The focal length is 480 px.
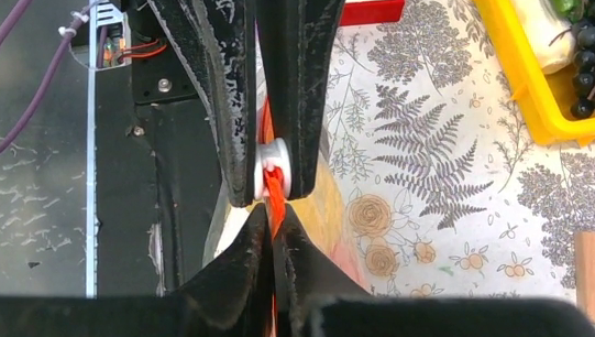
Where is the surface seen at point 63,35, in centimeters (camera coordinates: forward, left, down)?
(50.9, 26.0, -14.7)

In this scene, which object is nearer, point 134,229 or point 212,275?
point 212,275

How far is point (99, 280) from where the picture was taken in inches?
16.37

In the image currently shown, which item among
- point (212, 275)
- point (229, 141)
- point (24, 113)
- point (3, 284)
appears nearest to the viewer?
point (212, 275)

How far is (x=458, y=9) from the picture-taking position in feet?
1.704

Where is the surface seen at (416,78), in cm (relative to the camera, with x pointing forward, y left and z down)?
(48.9, -12.1, -9.2)

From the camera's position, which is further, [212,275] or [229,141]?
[229,141]

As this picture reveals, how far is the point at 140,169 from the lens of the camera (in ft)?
1.485

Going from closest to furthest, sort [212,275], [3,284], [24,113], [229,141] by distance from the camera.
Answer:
1. [212,275]
2. [229,141]
3. [3,284]
4. [24,113]

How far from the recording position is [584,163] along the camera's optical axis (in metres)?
0.455

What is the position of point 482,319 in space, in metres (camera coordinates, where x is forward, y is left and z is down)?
(0.034, -0.013, 0.010)

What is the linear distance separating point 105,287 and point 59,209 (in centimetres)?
9.0

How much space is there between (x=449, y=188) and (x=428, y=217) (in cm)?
3.5

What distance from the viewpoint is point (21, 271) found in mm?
420

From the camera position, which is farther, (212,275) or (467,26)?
(467,26)

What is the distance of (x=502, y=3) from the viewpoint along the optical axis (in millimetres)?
446

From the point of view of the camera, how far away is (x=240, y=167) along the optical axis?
0.381 ft

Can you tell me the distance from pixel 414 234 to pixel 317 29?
1.166ft

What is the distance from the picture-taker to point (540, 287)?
41.5 cm

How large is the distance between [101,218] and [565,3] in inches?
18.29

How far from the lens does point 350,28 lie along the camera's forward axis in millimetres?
512

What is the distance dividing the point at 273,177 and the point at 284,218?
0.044 ft

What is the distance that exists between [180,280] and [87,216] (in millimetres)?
109
